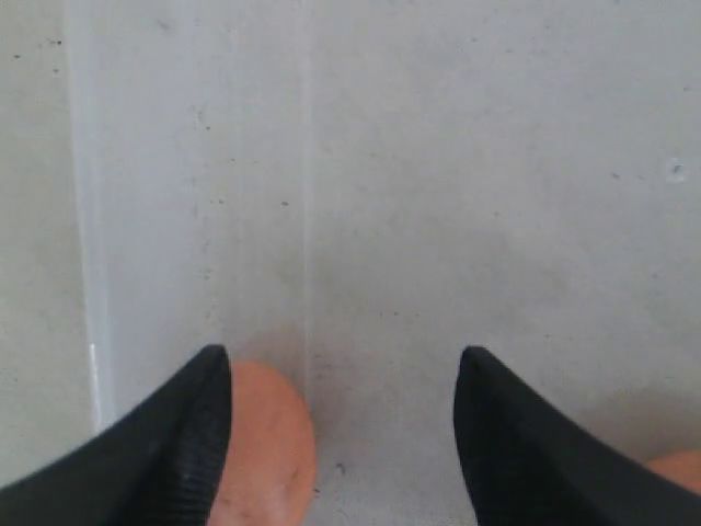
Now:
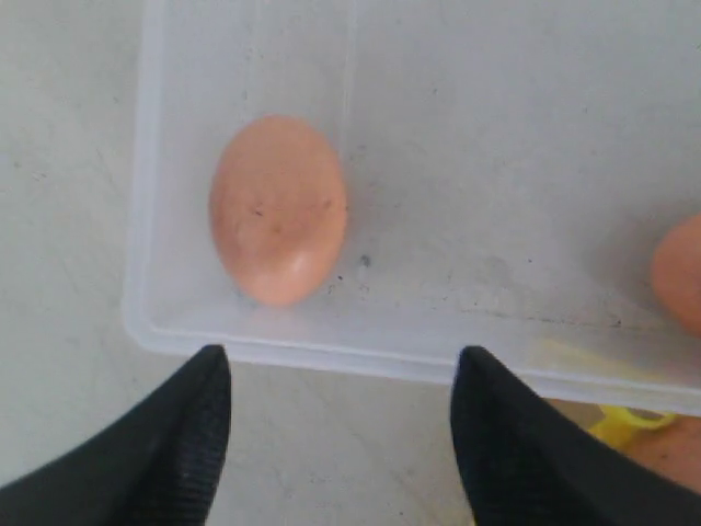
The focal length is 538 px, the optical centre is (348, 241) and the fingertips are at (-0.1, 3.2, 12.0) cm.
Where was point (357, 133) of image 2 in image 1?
[322, 353]
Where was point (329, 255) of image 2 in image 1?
[300, 514]
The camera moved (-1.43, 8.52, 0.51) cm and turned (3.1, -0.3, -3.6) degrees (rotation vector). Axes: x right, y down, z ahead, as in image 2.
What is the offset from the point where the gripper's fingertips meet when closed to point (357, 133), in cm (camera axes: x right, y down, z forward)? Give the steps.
Match in image 1: (322, 353)
Lens distortion: small
Without the rotation = (322, 353) rotated by (-3.1, 0.3, 3.6) degrees = (317, 382)
Disparity in y = 382 − 133 = 249 px
Pixels from centre = 382 − 241 = 141 px
Depth = (focal length × move down − pixels from centre × move ahead) ÷ disparity = (538 × 8.52 − 141 × 0.51) ÷ 249 = (4583.76 − 71.91) ÷ 249 = 4511.85 ÷ 249 = 18.1 cm
Right of the camera = (x − centre x) × depth ÷ focal length = (357 − 348) × 18.1 ÷ 538 = 0.3 cm
Down from the camera = (y − centre y) × depth ÷ focal length = (133 − 241) × 18.1 ÷ 538 = -3.6 cm
Offset = (right, down, depth) − fingertips = (0.3, -3.6, 18.1) − (-0.1, 3.2, 12.0) = (0.4, -6.8, 6.1) cm
Between the fingers? no
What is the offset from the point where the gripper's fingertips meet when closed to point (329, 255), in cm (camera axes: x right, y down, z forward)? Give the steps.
Match in image 1: (300, 514)
Lens distortion: small
Without the rotation = (300, 514) rotated by (-3.1, 0.3, 3.6) degrees = (283, 548)
Disparity in y = 548 − 255 = 293 px
Pixels from centre = 548 − 241 = 307 px
Depth = (focal length × move down − pixels from centre × move ahead) ÷ disparity = (538 × 8.52 − 307 × 0.51) ÷ 293 = (4583.76 − 156.57) ÷ 293 = 4427.19 ÷ 293 = 15.1 cm
Right of the camera = (x − centre x) × depth ÷ focal length = (329 − 348) × 15.1 ÷ 538 = -0.5 cm
Down from the camera = (y − centre y) × depth ÷ focal length = (255 − 241) × 15.1 ÷ 538 = 0.4 cm
Offset = (right, down, depth) − fingertips = (-0.5, 0.4, 15.1) − (-0.1, 3.2, 12.0) = (-0.4, -2.8, 3.1) cm
Between the fingers? no
